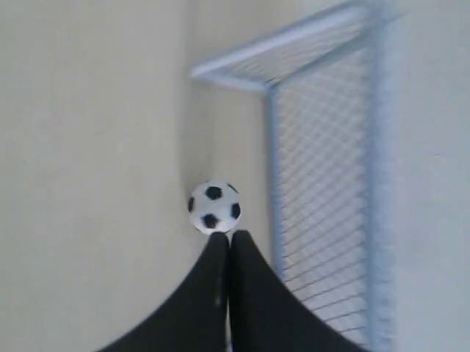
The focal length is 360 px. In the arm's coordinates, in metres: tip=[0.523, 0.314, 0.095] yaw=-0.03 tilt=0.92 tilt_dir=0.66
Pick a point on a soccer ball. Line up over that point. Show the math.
Soccer ball: at (214, 207)
Spot straight below the gripper: (96, 244)
Gap right in the picture: about 0.051 m
Gap up in the picture: about 0.020 m
Picture right, in the arm's axes = (cos(yaw), sin(yaw)) = (cos(-0.03), sin(-0.03)) = (1.000, -0.030)
Picture up, in the arm's axes = (-sin(yaw), cos(yaw)) = (0.030, 1.000)
Move = gap right * picture right + gap up * picture up = 0.051 * (1.000, -0.030) + 0.020 * (0.030, 1.000) = (0.052, 0.018) m
Goal = tip + move = (0.523, 0.314) + (0.052, 0.018) = (0.575, 0.332) m
Length of the move = sqrt(0.052^2 + 0.018^2) = 0.055 m
Already lined up (within 0.02 m)? 0.055 >= 0.02, so no
